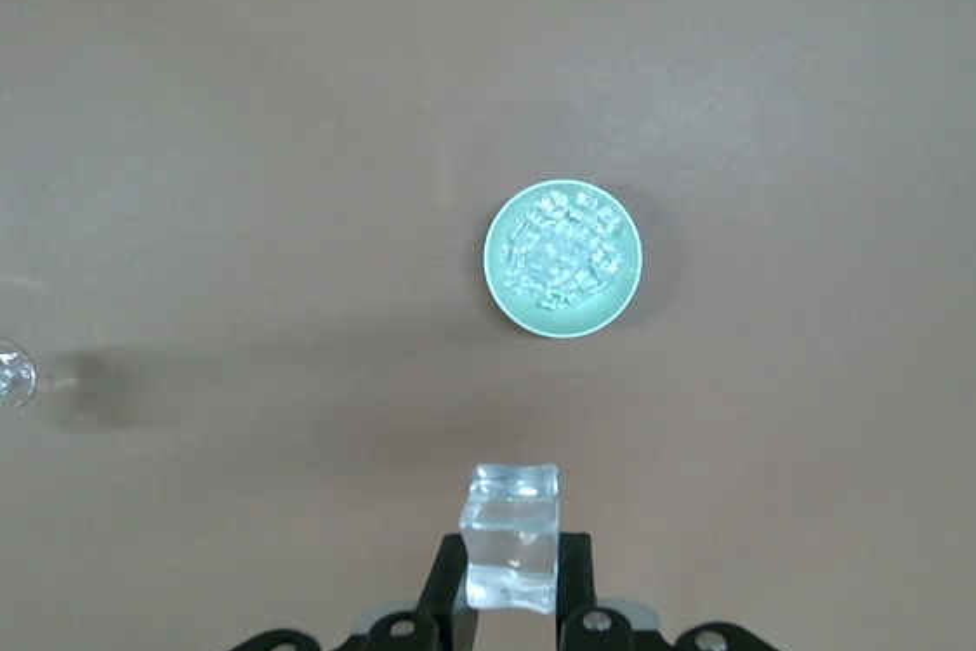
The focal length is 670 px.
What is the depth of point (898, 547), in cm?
67.4
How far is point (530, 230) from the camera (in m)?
0.595
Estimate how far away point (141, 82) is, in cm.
59.8
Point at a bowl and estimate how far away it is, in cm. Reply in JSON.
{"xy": [565, 259], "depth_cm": 60.0}
